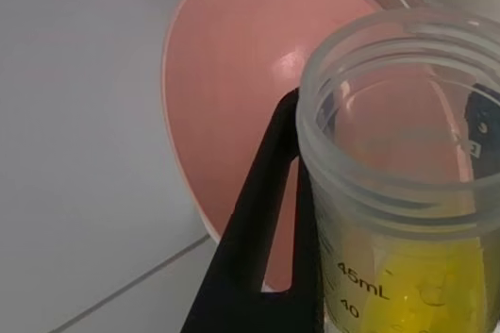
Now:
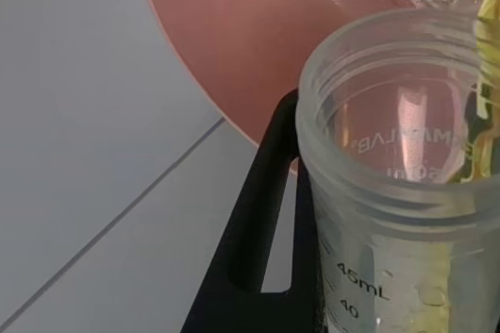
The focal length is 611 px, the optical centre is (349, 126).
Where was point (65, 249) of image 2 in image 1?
out of view
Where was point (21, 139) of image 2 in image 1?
out of view
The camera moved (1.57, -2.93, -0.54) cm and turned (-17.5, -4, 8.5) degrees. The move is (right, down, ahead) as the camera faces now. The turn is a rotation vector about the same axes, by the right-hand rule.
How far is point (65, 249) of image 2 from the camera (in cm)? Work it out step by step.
In image 1: out of view, so can't triangulate
Estimated depth ≈ 37.2 cm
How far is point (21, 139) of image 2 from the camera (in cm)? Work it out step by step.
In image 1: out of view, so can't triangulate
Estimated depth ≈ 31.3 cm
